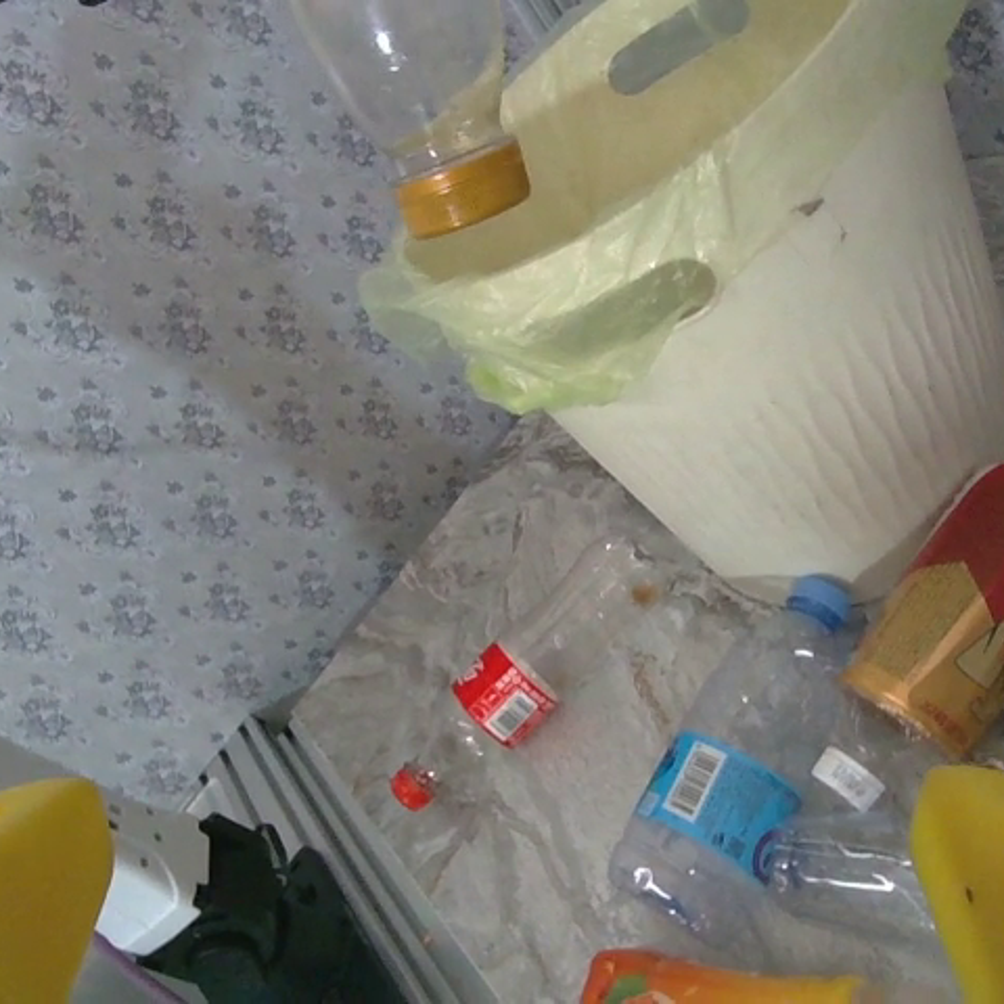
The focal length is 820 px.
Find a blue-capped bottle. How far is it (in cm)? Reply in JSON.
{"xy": [739, 768], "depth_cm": 39.1}
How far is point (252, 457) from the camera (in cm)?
76.9
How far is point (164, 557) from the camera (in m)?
0.75
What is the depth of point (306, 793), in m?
0.70
